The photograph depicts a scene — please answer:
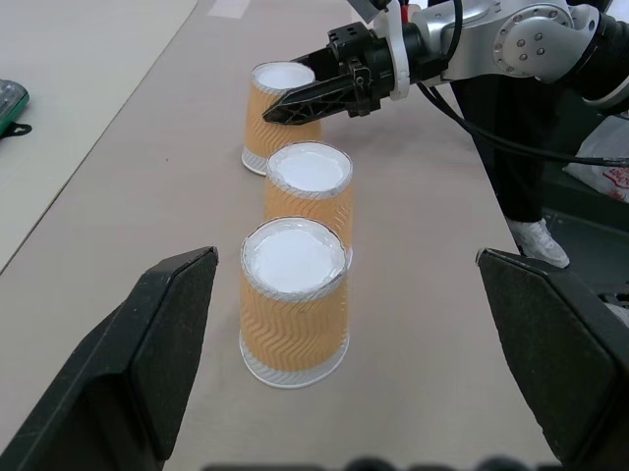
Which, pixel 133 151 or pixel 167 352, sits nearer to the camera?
pixel 167 352

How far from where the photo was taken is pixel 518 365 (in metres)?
0.09

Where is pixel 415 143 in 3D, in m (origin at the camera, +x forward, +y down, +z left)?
(0.396, -0.096, -0.104)

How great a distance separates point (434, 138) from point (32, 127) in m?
0.41

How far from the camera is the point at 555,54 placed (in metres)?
0.29

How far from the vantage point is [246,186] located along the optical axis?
33.8cm

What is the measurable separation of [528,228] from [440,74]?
0.89 m

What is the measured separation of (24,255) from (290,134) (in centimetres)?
21.9

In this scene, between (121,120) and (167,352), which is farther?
(121,120)

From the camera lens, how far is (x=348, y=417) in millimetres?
213

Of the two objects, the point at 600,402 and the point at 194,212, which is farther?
the point at 194,212

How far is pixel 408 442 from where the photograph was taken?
205 millimetres

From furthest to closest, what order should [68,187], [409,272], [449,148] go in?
[449,148], [68,187], [409,272]

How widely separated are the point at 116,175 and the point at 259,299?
24.0 cm

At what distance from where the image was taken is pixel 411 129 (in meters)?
0.41

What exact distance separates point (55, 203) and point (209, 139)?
5.79 inches

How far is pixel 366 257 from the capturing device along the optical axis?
291 millimetres

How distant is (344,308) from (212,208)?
164 mm

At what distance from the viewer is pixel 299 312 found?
0.584 ft

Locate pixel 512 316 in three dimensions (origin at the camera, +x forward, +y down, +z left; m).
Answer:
(0.087, 0.018, -0.045)

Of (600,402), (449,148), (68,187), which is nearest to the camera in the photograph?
(600,402)

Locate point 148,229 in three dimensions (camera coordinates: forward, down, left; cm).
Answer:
(30.2, -0.7, 12.9)

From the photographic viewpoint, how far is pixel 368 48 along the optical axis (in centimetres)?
30.1
